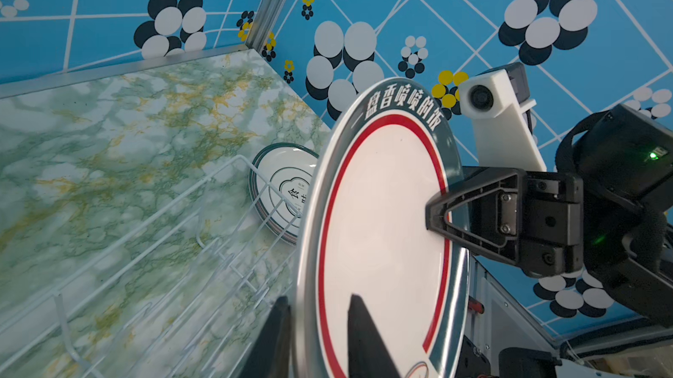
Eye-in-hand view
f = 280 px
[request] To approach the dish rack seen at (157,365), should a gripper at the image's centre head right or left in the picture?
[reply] left
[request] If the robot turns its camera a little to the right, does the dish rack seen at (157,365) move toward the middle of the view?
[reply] no
